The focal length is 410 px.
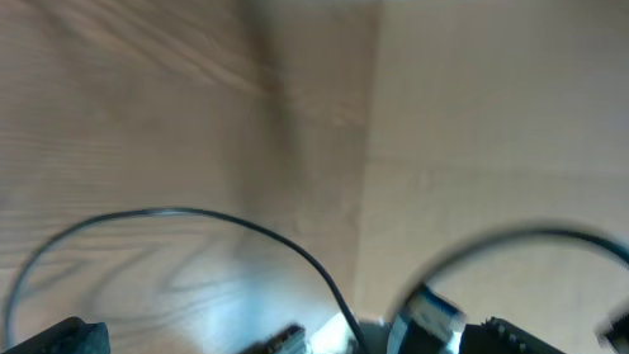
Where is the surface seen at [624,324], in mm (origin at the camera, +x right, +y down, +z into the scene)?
(159, 76, 218)

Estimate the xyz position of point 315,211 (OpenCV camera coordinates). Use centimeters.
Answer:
(0.0, 6.7, 80.1)

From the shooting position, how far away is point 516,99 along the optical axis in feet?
3.089

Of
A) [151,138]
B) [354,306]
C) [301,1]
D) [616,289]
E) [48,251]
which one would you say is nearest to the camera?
[48,251]

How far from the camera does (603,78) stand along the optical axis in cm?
88.2

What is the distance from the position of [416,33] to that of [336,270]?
0.601m

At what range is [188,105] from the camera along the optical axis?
0.438 m

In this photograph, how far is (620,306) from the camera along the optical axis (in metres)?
0.867

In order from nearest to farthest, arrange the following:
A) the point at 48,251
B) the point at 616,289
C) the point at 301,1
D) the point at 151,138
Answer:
the point at 48,251 < the point at 151,138 < the point at 301,1 < the point at 616,289

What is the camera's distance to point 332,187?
0.880 meters

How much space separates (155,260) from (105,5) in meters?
0.241

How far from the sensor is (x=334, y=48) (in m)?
0.810

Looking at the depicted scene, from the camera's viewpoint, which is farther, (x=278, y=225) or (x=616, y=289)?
(x=616, y=289)

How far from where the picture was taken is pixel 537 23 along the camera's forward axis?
3.052ft

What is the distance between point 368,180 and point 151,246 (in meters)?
0.738

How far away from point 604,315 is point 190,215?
88.6 cm

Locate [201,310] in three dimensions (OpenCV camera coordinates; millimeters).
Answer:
(-140, 163, 490)

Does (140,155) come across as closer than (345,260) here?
Yes

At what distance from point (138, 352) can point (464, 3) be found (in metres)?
0.977

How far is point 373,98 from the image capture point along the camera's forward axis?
3.510ft

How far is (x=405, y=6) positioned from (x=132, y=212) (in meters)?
0.892

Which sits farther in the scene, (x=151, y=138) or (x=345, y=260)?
(x=345, y=260)

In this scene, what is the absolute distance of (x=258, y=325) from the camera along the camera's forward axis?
62.9 centimetres
